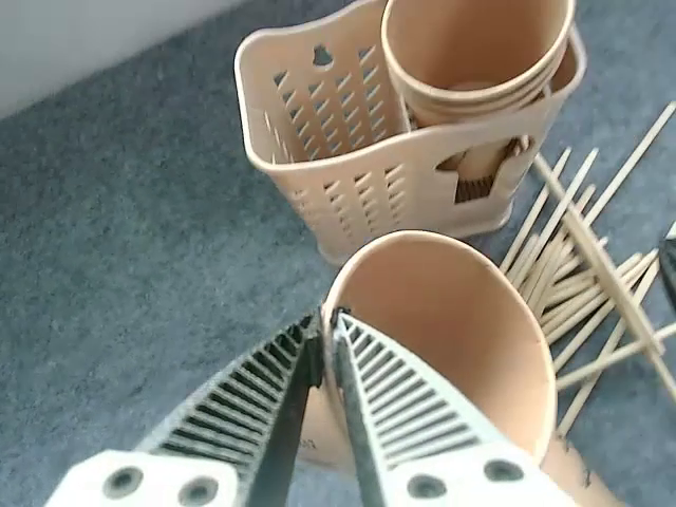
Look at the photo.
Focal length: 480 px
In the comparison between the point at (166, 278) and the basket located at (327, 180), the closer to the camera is the basket located at (327, 180).
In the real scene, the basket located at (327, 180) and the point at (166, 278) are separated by 210 mm, point to point.
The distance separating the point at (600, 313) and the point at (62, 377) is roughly 391 mm.
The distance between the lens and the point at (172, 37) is 450 mm.
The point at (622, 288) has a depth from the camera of 296 mm.
